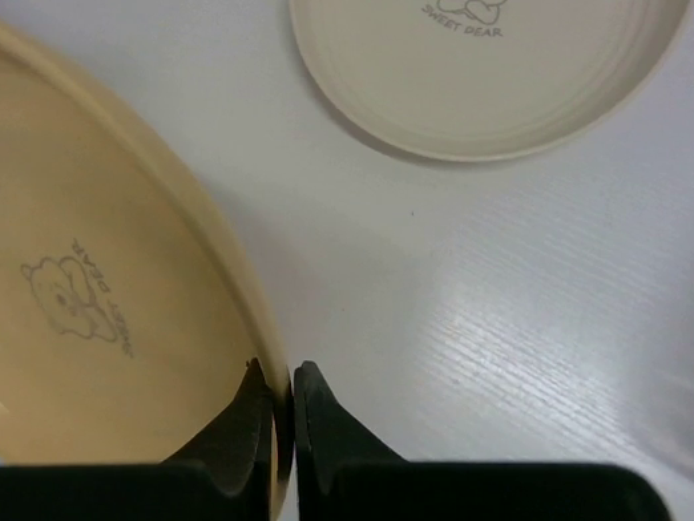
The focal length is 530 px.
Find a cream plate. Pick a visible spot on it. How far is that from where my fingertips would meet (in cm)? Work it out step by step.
Where the fingertips would meet: pixel (285, 372), depth: about 14.9 cm
Cream plate: pixel (485, 51), depth: about 27.9 cm
Ahead = object depth - fingertip depth = 27.9 - 14.9 = 13.0 cm
Right of the fingertips: about 10.5 cm
Down from the fingertips: about -15.4 cm
Straight-line distance = sqrt(ahead^2 + right^2 + down^2) = sqrt(13.0^2 + 10.5^2 + (-15.4)^2) = 22.7 cm
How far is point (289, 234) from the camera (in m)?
0.299
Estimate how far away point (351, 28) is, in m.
0.293
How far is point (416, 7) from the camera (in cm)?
28.7
